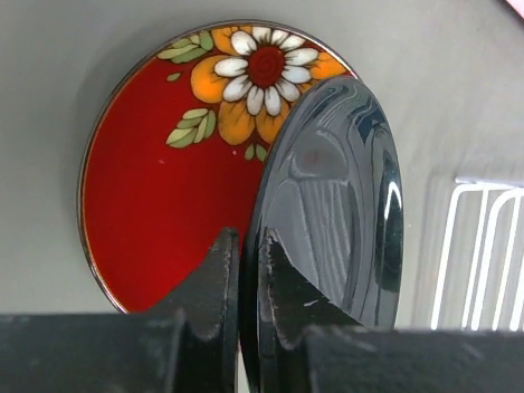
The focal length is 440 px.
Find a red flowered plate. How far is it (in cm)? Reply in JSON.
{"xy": [188, 126], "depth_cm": 19.7}
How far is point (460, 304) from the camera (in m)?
0.307
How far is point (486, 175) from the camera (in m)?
0.294
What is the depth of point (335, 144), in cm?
18.2
